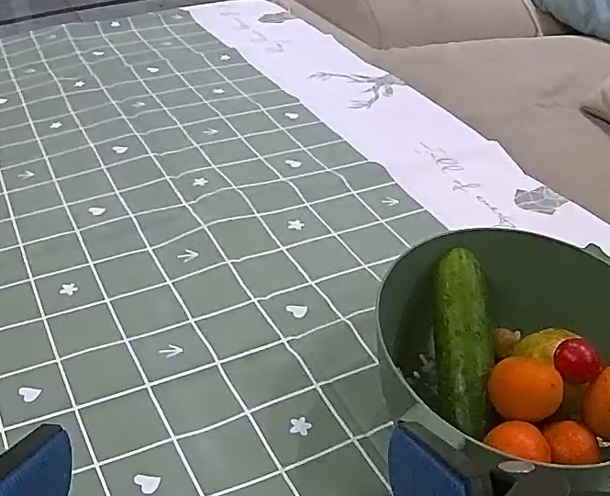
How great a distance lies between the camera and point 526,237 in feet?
1.486

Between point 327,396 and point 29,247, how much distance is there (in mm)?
278

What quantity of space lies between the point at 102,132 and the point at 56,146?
0.174ft

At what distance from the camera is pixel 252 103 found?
769 mm

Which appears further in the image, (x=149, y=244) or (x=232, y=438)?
(x=149, y=244)

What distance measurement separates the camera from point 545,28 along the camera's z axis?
3.697ft

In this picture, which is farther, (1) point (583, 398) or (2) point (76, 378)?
(2) point (76, 378)

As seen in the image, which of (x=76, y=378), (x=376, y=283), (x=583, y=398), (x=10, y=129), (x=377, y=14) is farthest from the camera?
(x=377, y=14)

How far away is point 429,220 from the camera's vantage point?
60.2 centimetres

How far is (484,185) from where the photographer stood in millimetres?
657

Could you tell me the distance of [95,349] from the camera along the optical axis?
45.0 centimetres

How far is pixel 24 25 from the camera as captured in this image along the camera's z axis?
2.224 metres

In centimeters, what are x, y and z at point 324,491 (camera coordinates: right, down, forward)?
(1.3, 13.8, 37.4)

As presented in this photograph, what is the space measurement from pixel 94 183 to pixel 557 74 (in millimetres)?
649

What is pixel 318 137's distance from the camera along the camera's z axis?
0.712 meters

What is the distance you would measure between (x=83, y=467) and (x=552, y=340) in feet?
0.958

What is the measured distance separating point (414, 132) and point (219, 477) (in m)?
0.470

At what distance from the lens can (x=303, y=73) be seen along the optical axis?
33.40 inches

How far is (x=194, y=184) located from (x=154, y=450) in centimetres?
29.5

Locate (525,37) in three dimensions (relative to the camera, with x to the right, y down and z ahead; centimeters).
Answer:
(38.8, -36.4, 111.2)

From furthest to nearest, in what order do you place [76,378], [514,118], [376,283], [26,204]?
[514,118], [26,204], [376,283], [76,378]

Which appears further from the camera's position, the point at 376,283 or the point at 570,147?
the point at 570,147

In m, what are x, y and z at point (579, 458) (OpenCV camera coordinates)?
(0.155, 0.114, 0.346)
